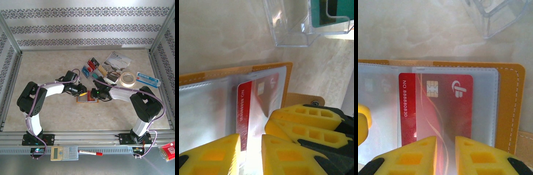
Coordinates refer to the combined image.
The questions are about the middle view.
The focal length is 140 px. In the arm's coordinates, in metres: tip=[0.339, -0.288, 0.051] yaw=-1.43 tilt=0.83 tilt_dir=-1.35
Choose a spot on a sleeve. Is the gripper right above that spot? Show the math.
Sleeve: pixel (179, 117)
Where the gripper would land: (226, 124)
Offset right in the image ≈ -0.032 m
Offset up in the image ≈ 0.022 m
Image right, in the arm's axes = (cos(yaw), sin(yaw)) = (cos(-1.43), sin(-1.43)) = (0.140, -0.990)
Image up, in the arm's axes = (-sin(yaw), cos(yaw)) = (0.990, 0.140)
Move = offset right · image right + offset up · image up = -0.032 · (0.140, -0.990) + 0.022 · (0.990, 0.140) = (0.017, 0.035) m
Goal = tip + move = (0.339, -0.288) + (0.017, 0.035) = (0.356, -0.253) m
Distance to move = √(0.017² + 0.035²) = 0.039 m
Lined up (within 0.02 m)? 0.039 ≥ 0.02, so no
